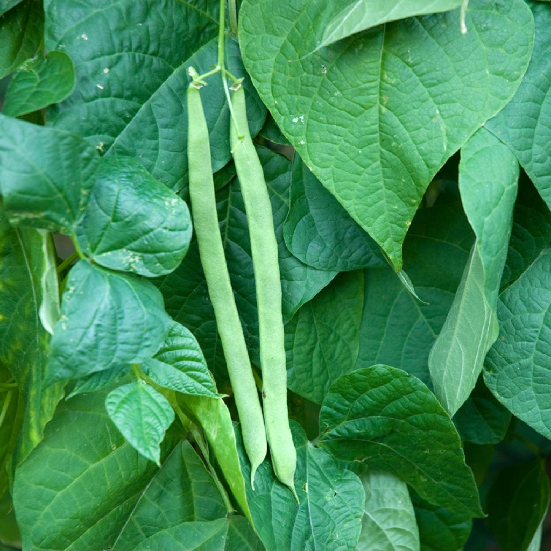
(1) Please report the distance between the lens and the green stem @ (211, 468).
Solution: 40.1 cm
(2) From the camera, how far is the large heart-shaped leaf @ (398, 435)?
Solution: 40.7 cm
(3) What's the camera depth reading for the surface at (25, 188)?
Solution: 31.4 cm
(4) The green bean pod @ (267, 294) — depth?
Solution: 36.9 cm
(5) Tell me the distance between the camera and the green leaf @ (479, 271).
Solution: 37.7 cm
(6) From the camera, how far is the surface at (385, 293)?
Solution: 43.3 cm
